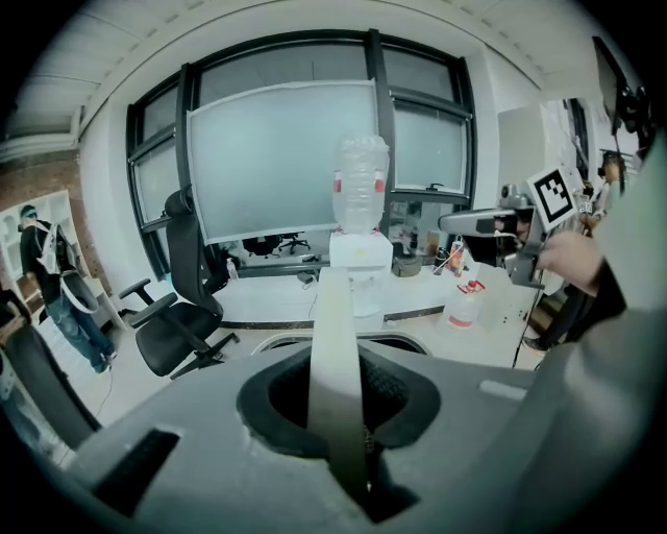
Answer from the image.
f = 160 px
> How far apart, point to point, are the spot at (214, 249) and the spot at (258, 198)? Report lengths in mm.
My estimate is 742 millimetres.
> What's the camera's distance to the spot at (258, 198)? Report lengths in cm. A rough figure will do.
I'd say 118 centimetres.
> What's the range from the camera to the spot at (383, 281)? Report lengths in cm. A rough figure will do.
The camera is 79 centimetres from the spot at (383, 281).
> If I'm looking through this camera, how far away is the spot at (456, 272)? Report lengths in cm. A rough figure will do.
I'd say 125 centimetres.
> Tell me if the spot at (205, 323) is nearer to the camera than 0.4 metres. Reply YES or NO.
NO
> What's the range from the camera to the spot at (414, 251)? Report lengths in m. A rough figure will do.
Maybe 1.61 metres.
